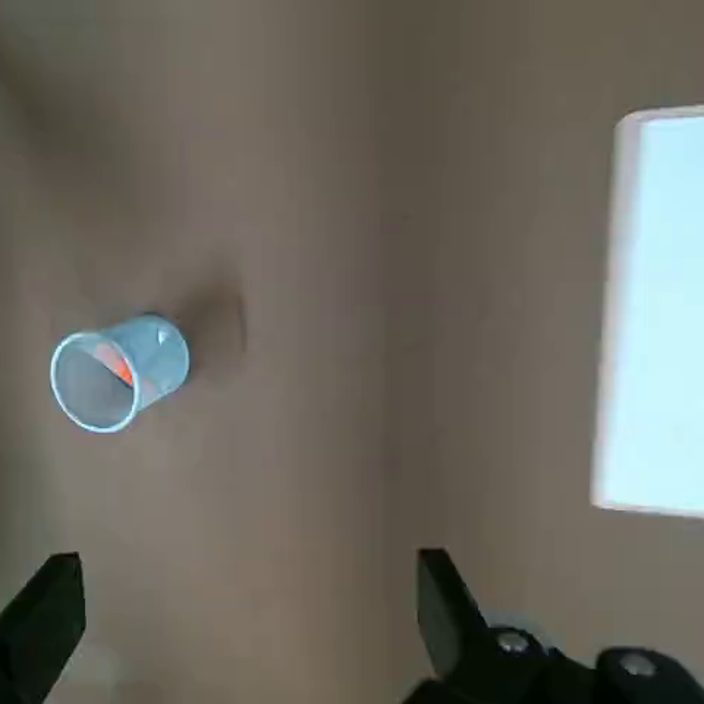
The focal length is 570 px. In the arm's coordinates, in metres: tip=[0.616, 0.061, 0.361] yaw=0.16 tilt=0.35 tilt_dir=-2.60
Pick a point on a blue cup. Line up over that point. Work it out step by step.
Blue cup: at (110, 373)
Where the gripper would land: (410, 322)
Gap right in the image ≈ -0.277 m
Gap up in the image ≈ -0.058 m
Image right, in the arm's axes = (cos(yaw), sin(yaw)) = (cos(0.16), sin(0.16)) = (0.987, 0.159)
Image up, in the arm's axes = (-sin(yaw), cos(yaw)) = (-0.159, 0.987)
Move = gap right × image right + gap up × image up = -0.277 × (0.987, 0.159) + (-0.058) × (-0.159, 0.987) = (-0.264, -0.101) m
Goal = tip + move = (0.616, 0.061) + (-0.264, -0.101) = (0.352, -0.040) m
Length of the move = √((-0.264)² + (-0.101)²) = 0.283 m
Lined up to begin with (within 0.02 m)? 0.283 ≥ 0.02, so no
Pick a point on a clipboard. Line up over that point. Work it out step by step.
Clipboard: at (673, 439)
Where the gripper would land: (410, 322)
Gap right in the image ≈ 0.208 m
Gap up in the image ≈ -0.082 m
Image right, in the arm's axes = (cos(yaw), sin(yaw)) = (cos(0.16), sin(0.16)) = (0.987, 0.159)
Image up, in the arm's axes = (-sin(yaw), cos(yaw)) = (-0.159, 0.987)
Move = gap right × image right + gap up × image up = 0.208 × (0.987, 0.159) + (-0.082) × (-0.159, 0.987) = (0.218, -0.048) m
Goal = tip + move = (0.616, 0.061) + (0.218, -0.048) = (0.834, 0.013) m
Length of the move = √(0.218² + (-0.048)²) = 0.223 m
Lined up to begin with (within 0.02 m)? 0.223 ≥ 0.02, so no
